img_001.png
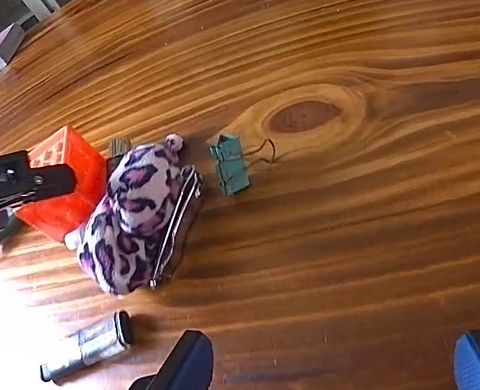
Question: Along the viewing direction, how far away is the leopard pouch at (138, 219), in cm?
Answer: about 21.3 centimetres

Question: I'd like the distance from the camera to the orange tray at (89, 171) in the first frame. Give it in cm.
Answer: about 28.0 centimetres

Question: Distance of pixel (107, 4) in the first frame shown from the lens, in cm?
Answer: about 53.7 centimetres

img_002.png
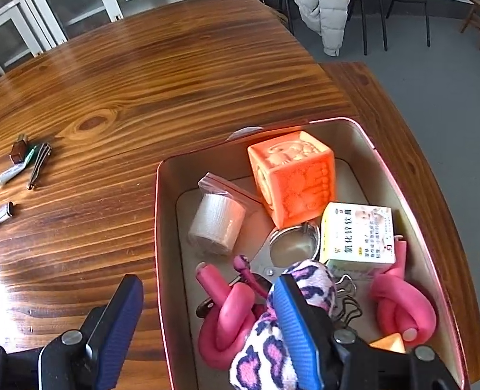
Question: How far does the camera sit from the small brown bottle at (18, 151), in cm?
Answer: about 33.2 centimetres

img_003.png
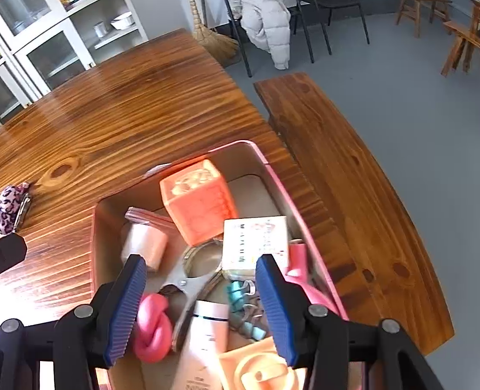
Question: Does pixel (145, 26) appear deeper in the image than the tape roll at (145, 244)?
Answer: yes

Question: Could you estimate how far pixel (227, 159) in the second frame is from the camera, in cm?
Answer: about 24.9 centimetres

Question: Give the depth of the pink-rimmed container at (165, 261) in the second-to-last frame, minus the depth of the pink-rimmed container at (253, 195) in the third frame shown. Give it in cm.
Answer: -8.7 centimetres

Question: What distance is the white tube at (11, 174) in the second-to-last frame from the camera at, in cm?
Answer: about 32.7 centimetres

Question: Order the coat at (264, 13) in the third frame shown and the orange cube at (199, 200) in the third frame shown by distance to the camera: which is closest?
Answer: the orange cube

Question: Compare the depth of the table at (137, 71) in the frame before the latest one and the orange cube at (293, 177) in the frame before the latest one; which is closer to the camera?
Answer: the orange cube

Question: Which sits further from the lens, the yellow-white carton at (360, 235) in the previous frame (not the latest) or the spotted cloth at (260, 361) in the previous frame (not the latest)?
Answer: the yellow-white carton

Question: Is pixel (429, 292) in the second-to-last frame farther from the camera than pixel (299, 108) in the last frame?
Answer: no

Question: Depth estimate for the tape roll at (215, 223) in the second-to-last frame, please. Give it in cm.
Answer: about 21.6 centimetres

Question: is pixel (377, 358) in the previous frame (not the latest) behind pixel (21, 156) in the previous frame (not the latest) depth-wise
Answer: no

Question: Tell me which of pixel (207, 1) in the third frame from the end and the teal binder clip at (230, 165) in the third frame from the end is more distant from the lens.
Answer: pixel (207, 1) in the third frame from the end

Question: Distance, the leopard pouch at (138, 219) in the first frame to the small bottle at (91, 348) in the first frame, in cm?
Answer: about 8.6 centimetres

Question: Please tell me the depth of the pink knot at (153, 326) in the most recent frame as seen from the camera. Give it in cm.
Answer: about 18.1 centimetres

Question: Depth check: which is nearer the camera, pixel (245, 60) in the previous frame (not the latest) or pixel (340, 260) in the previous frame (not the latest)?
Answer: pixel (340, 260) in the previous frame (not the latest)

